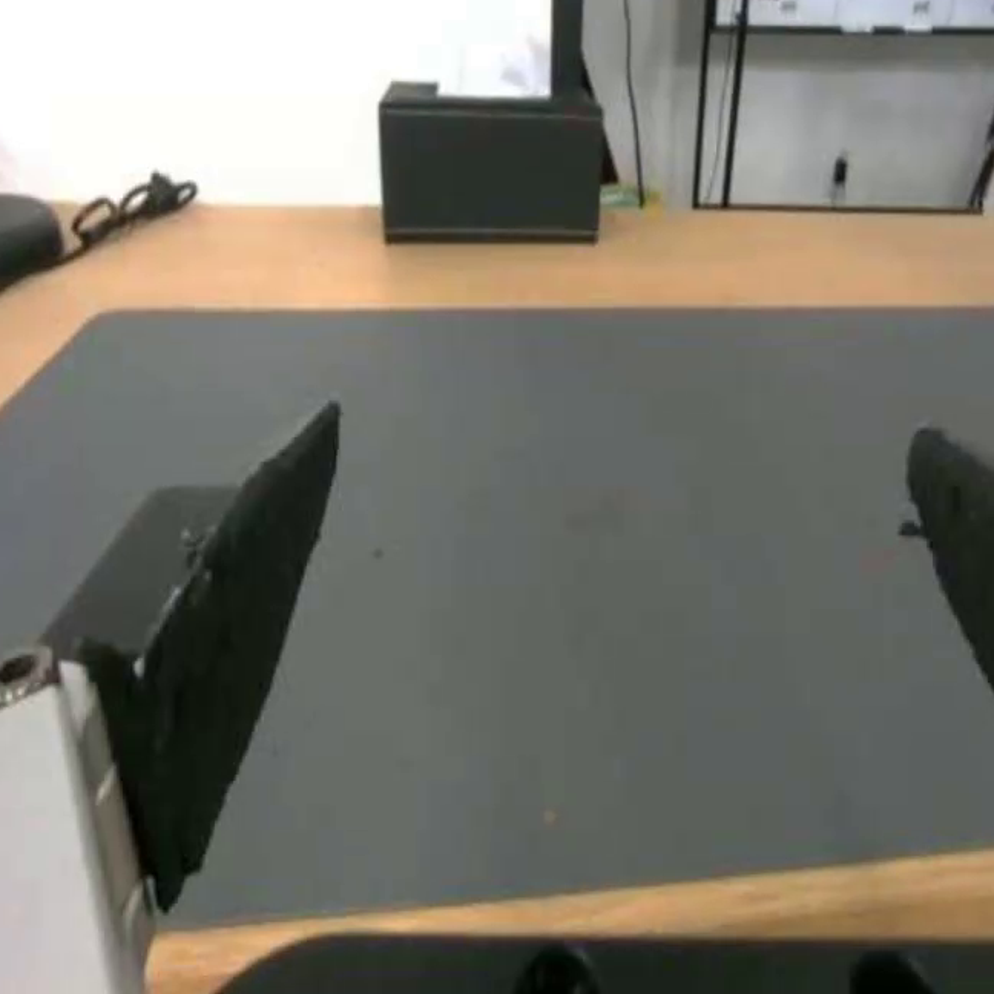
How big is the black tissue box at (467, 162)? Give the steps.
Physical size ≈ 20.0 cm
Edge pixels: (382, 162), (600, 162)
Apparent size = 600 - 382 = 218 px
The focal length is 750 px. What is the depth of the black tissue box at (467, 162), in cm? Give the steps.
Depth = focal length * physical size / apparent size = 750 * 20.0 / 218 = 68.8 cm
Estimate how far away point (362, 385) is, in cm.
47.4
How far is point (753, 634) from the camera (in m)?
0.324
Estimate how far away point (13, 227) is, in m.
0.603
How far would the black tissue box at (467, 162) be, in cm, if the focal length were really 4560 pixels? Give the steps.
Depth = focal length * physical size / apparent size = 4560 * 20.0 / 218 = 418.3 cm
